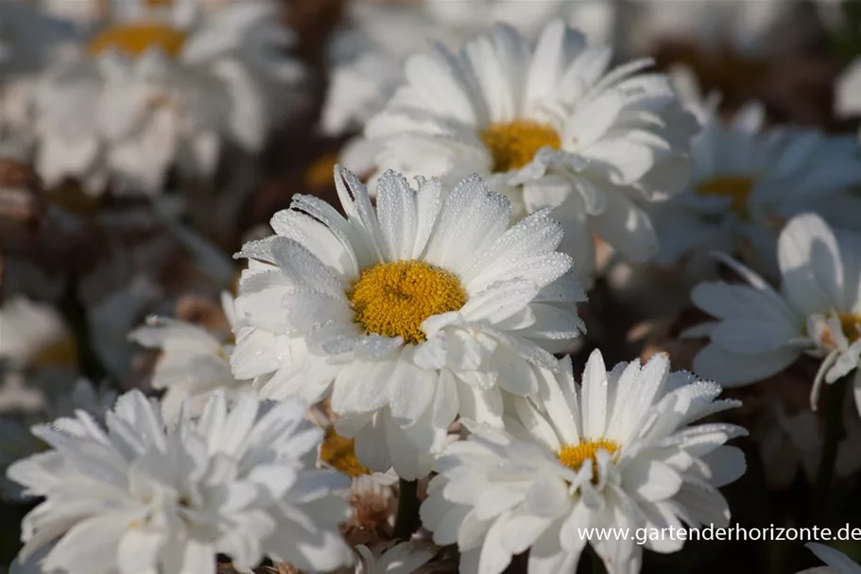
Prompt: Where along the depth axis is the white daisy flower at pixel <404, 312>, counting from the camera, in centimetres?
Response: 33.9cm from the camera.

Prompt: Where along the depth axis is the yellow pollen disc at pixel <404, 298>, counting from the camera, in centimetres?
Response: 34.2cm from the camera.

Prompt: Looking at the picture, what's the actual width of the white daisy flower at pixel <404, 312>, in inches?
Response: Roughly 2.8in.

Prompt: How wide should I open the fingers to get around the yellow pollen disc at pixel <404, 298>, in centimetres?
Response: I'd say 2.4cm.

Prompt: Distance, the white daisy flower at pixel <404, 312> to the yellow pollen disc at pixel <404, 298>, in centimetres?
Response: 0.5cm or so.

